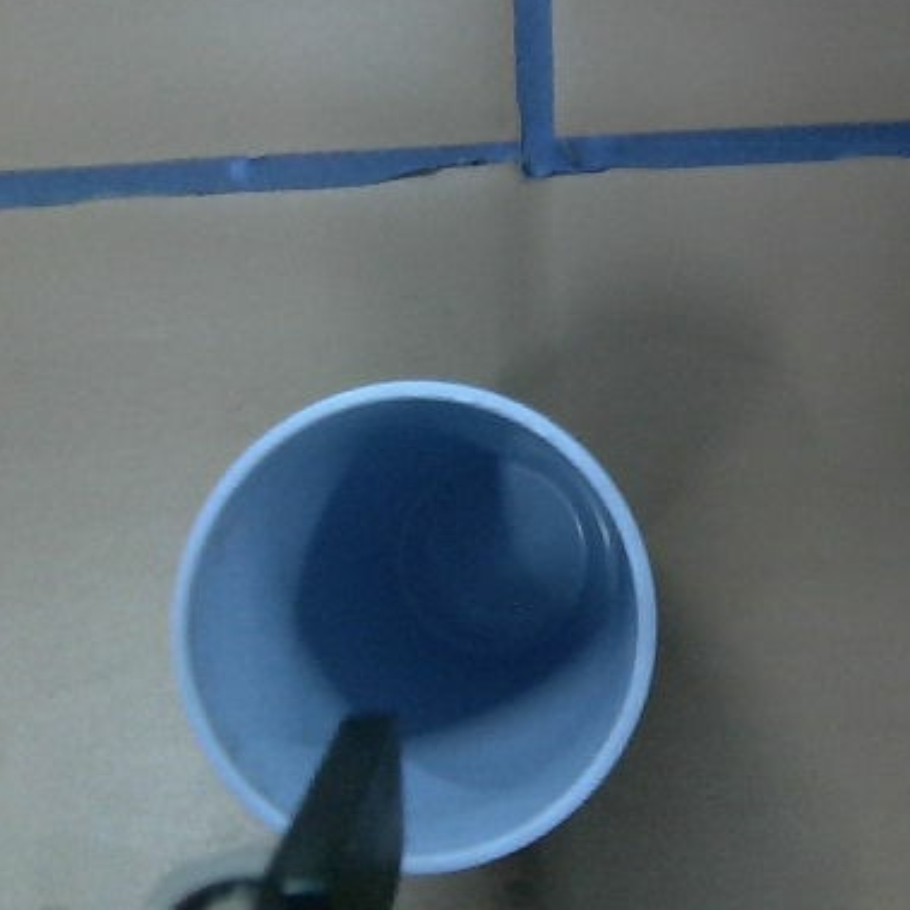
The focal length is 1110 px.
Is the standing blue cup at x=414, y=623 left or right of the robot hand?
left

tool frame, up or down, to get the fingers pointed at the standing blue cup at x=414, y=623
down

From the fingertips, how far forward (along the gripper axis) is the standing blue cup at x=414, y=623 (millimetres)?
108

